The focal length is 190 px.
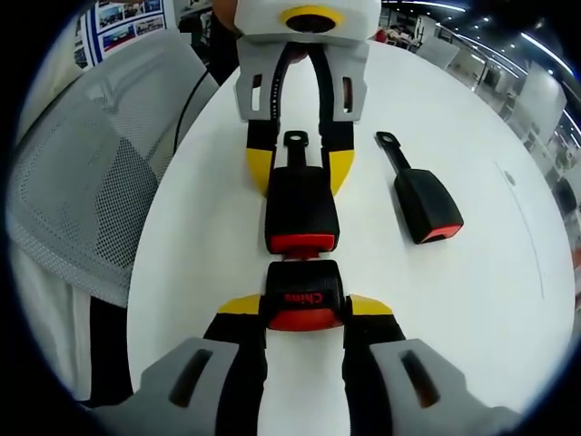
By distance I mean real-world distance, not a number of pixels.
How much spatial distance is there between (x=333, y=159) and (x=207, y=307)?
14.6 centimetres

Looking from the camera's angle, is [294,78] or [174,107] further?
[294,78]

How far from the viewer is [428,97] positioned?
340 mm

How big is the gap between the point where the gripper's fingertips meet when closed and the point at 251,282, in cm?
4.0

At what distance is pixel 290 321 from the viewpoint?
0.334 feet

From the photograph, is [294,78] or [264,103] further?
[294,78]

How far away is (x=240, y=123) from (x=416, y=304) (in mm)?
286

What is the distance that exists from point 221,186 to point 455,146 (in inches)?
14.66

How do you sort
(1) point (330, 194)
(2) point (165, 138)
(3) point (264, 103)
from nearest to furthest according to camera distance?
1. (3) point (264, 103)
2. (1) point (330, 194)
3. (2) point (165, 138)

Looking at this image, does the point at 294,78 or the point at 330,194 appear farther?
the point at 294,78

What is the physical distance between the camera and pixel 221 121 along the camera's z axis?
241mm

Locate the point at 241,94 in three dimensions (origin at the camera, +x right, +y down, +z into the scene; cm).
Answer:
(-3.6, -8.2, 10.5)

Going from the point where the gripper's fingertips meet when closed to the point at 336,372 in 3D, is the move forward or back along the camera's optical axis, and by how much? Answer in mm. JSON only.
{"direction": "back", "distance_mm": 26}

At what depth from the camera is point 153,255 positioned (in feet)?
0.456

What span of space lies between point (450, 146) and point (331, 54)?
282 mm

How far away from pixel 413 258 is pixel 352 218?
66mm

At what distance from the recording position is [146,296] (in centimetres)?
11.9

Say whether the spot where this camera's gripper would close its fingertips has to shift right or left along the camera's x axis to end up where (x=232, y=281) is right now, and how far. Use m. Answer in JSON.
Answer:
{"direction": "left", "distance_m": 0.052}

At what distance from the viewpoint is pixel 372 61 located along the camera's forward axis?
18.56 inches

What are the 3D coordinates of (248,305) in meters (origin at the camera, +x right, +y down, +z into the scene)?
(-0.025, 0.046, 0.092)

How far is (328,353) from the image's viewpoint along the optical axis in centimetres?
10.7

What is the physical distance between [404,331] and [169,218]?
0.750ft

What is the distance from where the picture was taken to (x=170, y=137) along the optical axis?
0.242m

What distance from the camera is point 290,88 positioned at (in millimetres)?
295

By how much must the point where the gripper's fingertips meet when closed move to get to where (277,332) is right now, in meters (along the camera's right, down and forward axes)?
(-0.017, 0.017, -0.010)

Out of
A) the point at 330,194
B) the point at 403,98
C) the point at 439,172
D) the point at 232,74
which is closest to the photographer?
the point at 330,194

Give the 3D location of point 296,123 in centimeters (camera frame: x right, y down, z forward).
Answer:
(0.0, -12.3, 23.2)
